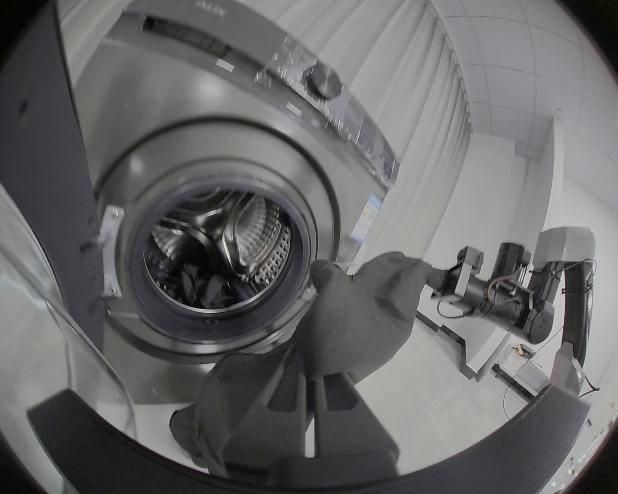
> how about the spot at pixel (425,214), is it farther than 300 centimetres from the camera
No
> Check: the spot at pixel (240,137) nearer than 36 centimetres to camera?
Yes
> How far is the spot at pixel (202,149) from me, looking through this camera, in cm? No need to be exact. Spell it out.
Eighteen centimetres
